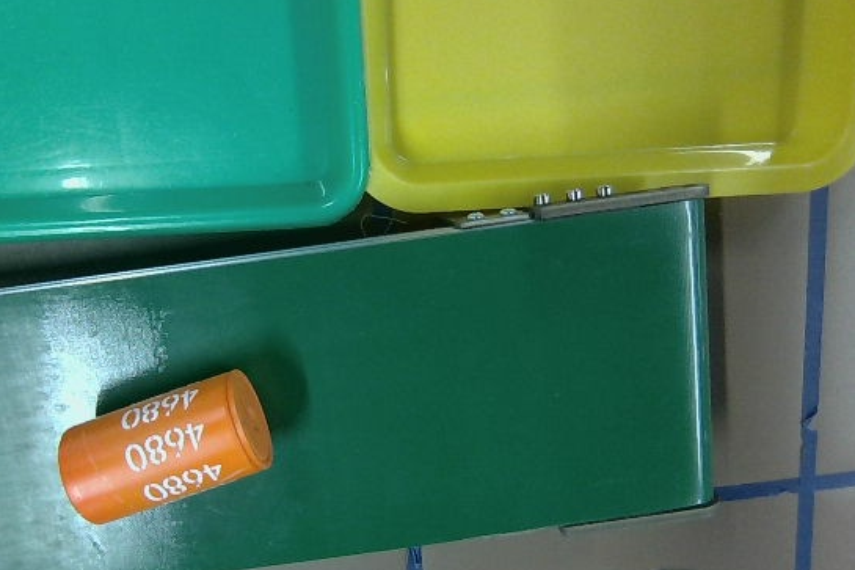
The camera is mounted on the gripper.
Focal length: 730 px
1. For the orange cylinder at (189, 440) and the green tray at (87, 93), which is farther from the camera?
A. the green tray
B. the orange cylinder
A
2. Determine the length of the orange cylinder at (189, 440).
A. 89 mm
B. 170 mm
A
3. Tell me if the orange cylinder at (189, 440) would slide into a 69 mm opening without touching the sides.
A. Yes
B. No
A
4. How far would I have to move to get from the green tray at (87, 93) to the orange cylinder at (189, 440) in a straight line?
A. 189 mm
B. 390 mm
A
